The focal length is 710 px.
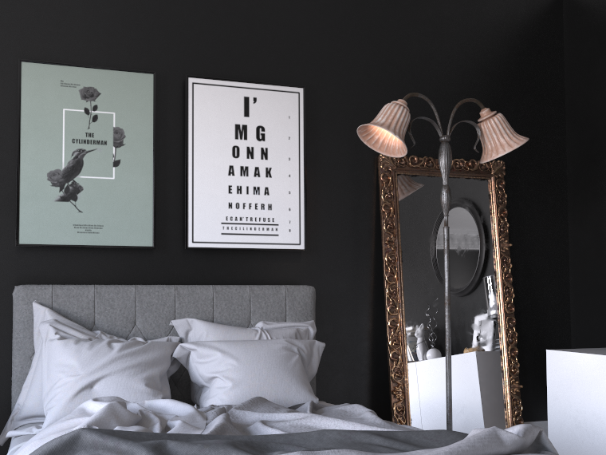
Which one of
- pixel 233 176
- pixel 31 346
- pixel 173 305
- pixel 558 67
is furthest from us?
pixel 558 67

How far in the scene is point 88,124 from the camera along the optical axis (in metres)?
4.15

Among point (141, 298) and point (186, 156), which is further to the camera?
point (186, 156)

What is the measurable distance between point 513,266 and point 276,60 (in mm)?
2229

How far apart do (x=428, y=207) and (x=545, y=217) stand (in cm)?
100

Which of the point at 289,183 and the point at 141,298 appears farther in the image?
the point at 289,183

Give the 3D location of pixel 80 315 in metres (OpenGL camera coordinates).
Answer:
(-1.25, -0.49, -3.91)

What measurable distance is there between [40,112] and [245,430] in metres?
2.33

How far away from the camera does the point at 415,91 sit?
16.4 ft

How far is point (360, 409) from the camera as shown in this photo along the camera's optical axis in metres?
3.26

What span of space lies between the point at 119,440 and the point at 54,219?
224cm

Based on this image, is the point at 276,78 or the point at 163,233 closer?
the point at 163,233

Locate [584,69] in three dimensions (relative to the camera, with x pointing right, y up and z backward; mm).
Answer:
(2036, 1140, -5268)

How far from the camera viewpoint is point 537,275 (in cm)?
522

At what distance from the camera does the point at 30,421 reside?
3.52 metres

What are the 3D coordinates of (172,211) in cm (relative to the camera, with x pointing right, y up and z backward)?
(-80, 10, -433)

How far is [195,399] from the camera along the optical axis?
3904 millimetres

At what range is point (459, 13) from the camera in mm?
5189

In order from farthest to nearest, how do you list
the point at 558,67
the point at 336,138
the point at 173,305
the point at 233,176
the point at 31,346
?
the point at 558,67, the point at 336,138, the point at 233,176, the point at 173,305, the point at 31,346

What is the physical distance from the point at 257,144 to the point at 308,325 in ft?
3.89

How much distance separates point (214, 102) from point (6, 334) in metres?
1.85

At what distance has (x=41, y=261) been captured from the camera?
403 cm

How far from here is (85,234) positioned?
13.4 feet
